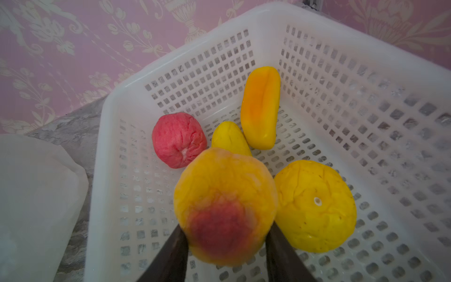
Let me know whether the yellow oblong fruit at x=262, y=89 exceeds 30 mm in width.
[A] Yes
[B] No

A

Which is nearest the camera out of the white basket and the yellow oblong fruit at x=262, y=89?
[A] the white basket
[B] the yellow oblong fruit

A

